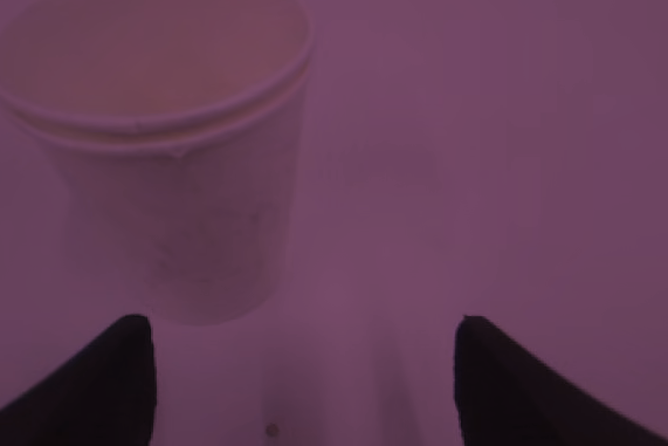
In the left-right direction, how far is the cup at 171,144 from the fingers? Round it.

3 cm to the left.

